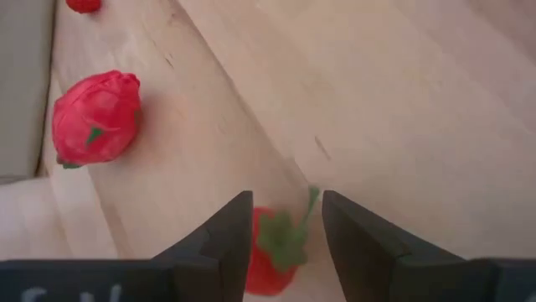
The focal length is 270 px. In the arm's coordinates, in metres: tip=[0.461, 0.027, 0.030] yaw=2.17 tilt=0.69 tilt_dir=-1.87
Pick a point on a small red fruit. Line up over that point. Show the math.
Small red fruit: pixel (272, 251)
Spot straight below the gripper: (317, 199)
Error right in the picture: about -0.020 m
Error up in the picture: about -0.025 m
Picture right, in the arm's axes = (cos(yaw), sin(yaw)) = (cos(2.17), sin(2.17)) = (-0.564, 0.826)
Picture up, in the arm's axes = (-sin(yaw), cos(yaw)) = (-0.826, -0.564)
Move = error right * picture right + error up * picture up = -0.020 * (-0.564, 0.826) + (-0.025) * (-0.826, -0.564) = (0.032, -0.002) m
Goal = tip + move = (0.461, 0.027) + (0.032, -0.002) = (0.493, 0.025) m
Length of the move = sqrt(0.032^2 + (-0.002)^2) = 0.032 m
Lined up already (within 0.02 m)? 0.032 >= 0.02, so no
